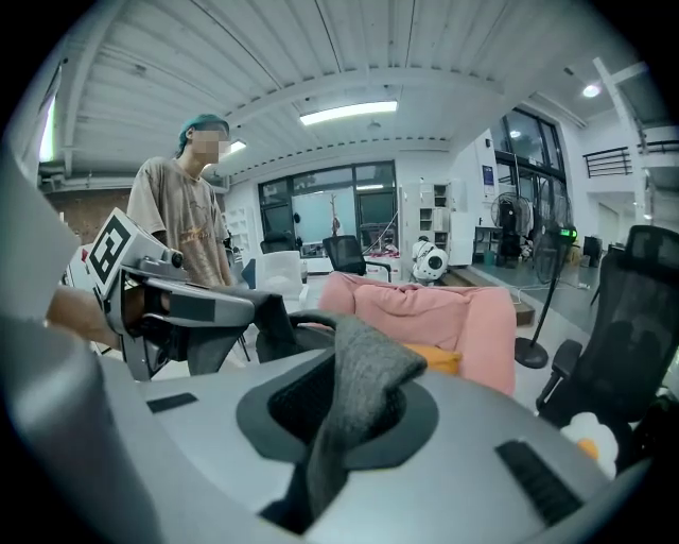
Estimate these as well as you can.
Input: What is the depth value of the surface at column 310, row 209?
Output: 3.96 meters
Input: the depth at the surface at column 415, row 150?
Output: 2.79 meters
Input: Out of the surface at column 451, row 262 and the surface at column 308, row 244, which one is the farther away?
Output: The surface at column 308, row 244
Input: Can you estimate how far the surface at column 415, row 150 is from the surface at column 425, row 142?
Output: 0.29 meters
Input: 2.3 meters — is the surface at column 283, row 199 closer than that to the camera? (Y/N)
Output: N
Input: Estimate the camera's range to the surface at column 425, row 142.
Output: 2.65 meters
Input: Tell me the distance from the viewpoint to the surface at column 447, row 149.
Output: 2.59 meters
